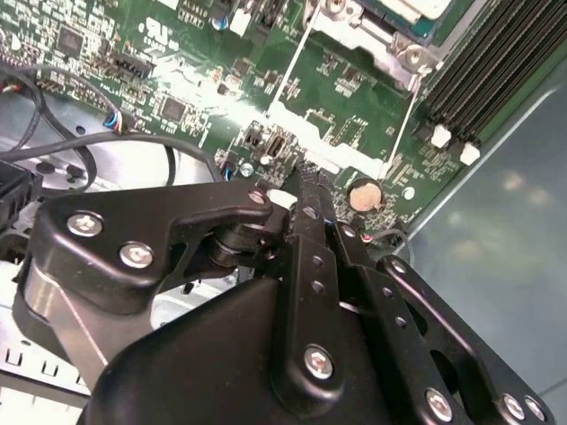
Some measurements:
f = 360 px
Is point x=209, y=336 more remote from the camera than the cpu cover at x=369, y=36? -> Nope.
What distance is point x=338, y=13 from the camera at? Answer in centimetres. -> 16.2cm.
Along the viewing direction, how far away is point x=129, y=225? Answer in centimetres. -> 7.5cm.
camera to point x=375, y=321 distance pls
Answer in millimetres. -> 84mm.
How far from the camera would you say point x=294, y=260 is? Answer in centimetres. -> 8.9cm.
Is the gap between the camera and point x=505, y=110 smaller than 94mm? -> Nope.
